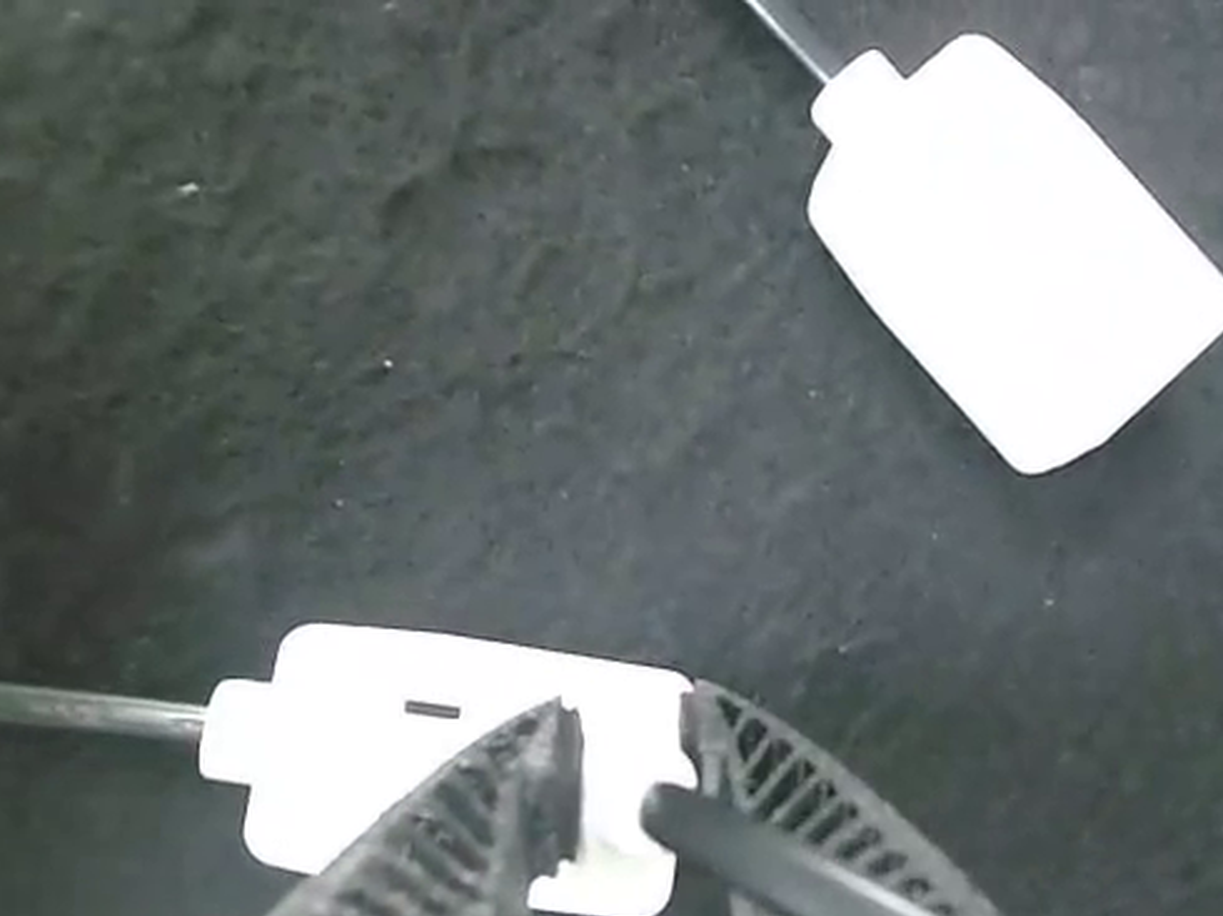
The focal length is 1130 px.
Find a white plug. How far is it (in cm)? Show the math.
Location: (972, 205)
Edge pixels: (846, 65), (1145, 403)
Apparent size = sqrt((1145 - 846)^2 + (403 - 65)^2) = 451 px
Actual size: about 5.8 cm
Distance = focal length * actual size / apparent size = 1130 * 5.8 / 451 = 14.5 cm
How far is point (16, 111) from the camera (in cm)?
14.2
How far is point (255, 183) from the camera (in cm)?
14.5
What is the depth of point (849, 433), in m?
0.154
